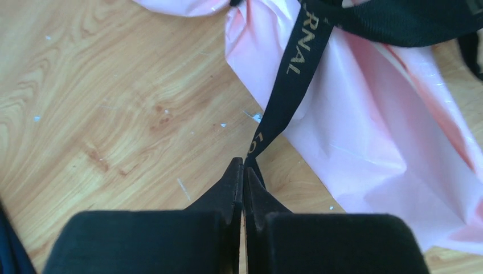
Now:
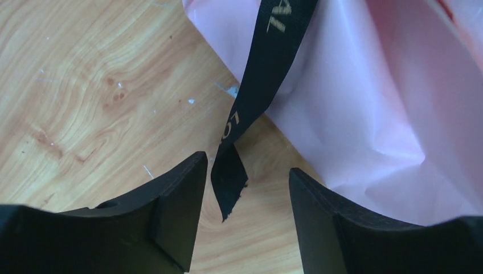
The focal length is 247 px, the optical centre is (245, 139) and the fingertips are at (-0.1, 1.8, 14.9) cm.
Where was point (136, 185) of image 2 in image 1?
[168, 196]
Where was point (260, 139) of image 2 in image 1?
[277, 156]
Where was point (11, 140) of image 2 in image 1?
[66, 156]
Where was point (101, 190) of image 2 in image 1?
[137, 201]
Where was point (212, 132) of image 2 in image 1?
[238, 150]
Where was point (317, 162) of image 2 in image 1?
[324, 174]
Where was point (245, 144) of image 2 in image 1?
[265, 160]
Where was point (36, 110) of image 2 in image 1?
[93, 131]
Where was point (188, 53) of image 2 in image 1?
[224, 88]
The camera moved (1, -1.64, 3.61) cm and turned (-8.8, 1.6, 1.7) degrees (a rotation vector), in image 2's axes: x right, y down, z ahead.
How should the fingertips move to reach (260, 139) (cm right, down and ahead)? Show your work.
Same point in image 1: (277, 156)
Lens distortion: small
Corrected for the turn = (277, 156) rotated by (8.8, -1.6, -1.7) degrees = (270, 117)
Parallax in y = 117 - 139 = -22 px
Pixels from centre = 117 - 139 = -22 px
Depth = (focal length * move down - pixels from centre * move ahead) / parallax = (247 * (-1.64) - (-22) * 3.61) / (-22) = (-405.08 - (-79.42)) / (-22) = -325.66 / (-22) = 14.8 cm
Right of the camera = (x - centre x) * depth / focal length = (260 - 245) * 14.8 / 247 = 0.9 cm
Down from the camera = (y - centre y) * depth / focal length = (139 - 139) * 14.8 / 247 = 0.0 cm
Offset = (right, down, depth) - fingertips = (0.9, 0.0, 14.8) - (-0.1, 1.8, 14.9) = (1.0, -1.8, -0.1) cm
If I closed now, would that point be between the fingertips? maybe
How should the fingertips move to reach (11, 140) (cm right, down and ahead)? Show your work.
Same point in image 1: (66, 156)
Lens distortion: small
Corrected for the turn = (66, 156) rotated by (8.8, -1.6, -1.7) degrees = (55, 123)
Parallax in x = 55 - 11 = 44 px
Pixels from centre = 55 - 245 = -190 px
Depth = (focal length * move right - pixels from centre * move ahead) / parallax = (247 * 1 - (-190) * 3.61) / 44 = (247 - (-685.9)) / 44 = 932.9 / 44 = 21.2 cm
Right of the camera ≈ -20.5 cm
Down from the camera ≈ 0.1 cm
Offset = (right, down, depth) - fingertips = (-20.5, 0.1, 21.2) - (-0.1, 1.8, 14.9) = (-20.4, -1.7, 6.3) cm
If I closed now, would that point be between the fingertips? no
